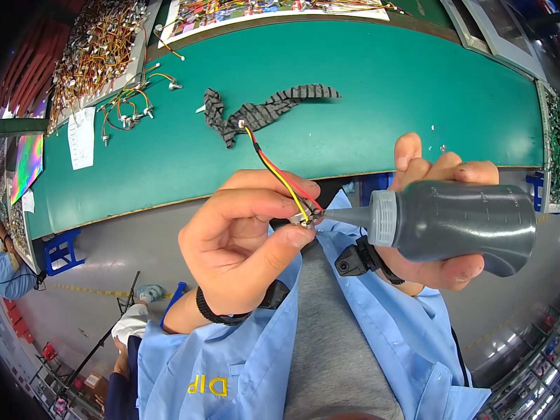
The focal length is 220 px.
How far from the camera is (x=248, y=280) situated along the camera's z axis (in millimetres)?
129

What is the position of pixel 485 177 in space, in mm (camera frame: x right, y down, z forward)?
(116, -21, 80)

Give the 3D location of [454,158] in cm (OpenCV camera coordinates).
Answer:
(10.5, -3.3, 9.7)

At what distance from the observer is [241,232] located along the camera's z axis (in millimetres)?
161

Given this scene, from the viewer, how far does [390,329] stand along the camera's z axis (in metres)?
0.19

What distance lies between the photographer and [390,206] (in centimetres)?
9.3

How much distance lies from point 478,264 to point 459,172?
5.0cm

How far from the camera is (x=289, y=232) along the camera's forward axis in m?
0.12

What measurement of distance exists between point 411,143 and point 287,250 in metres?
0.11

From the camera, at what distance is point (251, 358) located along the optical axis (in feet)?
0.54

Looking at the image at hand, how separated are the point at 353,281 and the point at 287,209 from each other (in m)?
0.19

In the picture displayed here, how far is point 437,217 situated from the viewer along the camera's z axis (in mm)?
76

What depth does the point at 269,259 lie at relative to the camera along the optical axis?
0.12 meters

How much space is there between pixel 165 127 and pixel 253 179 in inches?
12.01

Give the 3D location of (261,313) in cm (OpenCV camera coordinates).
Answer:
(-2.4, 12.3, 23.6)

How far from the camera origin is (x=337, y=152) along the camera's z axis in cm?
33.0
